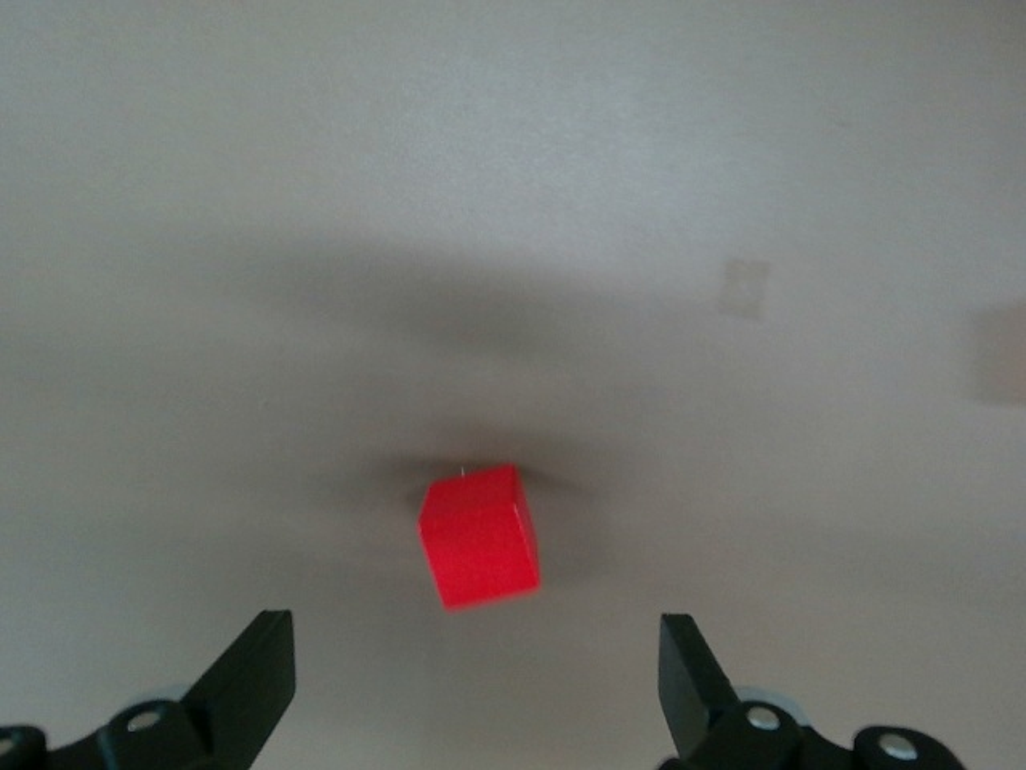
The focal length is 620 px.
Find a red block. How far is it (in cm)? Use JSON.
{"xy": [478, 541], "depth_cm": 29.0}
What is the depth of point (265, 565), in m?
0.362
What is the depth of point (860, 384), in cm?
33.0
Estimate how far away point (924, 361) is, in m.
0.327
